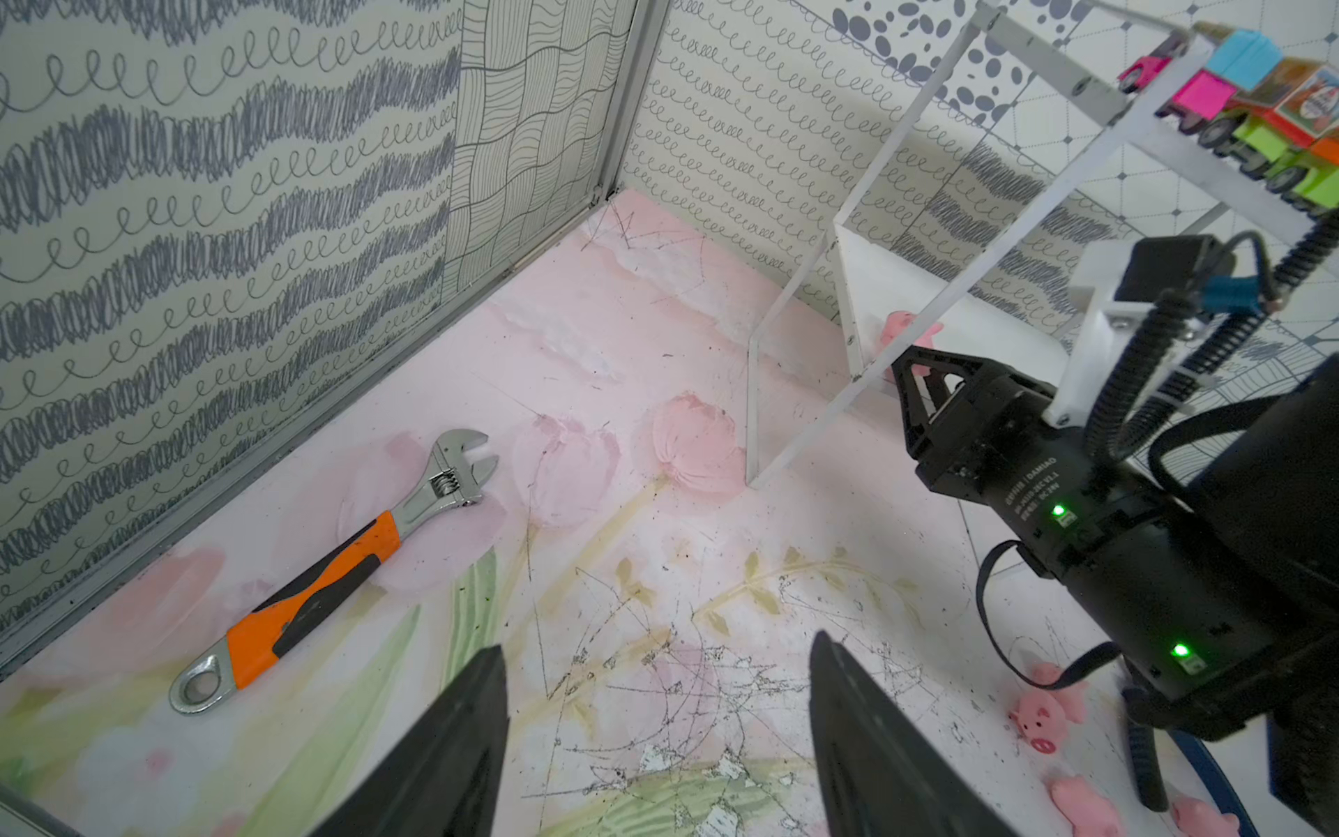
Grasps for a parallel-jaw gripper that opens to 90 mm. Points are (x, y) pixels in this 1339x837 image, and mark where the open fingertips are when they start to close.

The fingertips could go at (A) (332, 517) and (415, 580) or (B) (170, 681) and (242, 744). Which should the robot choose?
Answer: A

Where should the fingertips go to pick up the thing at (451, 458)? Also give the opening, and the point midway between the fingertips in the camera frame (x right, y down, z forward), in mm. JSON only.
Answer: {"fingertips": [[344, 526], [402, 571]], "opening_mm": 46, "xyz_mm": [-180, 83, 295]}

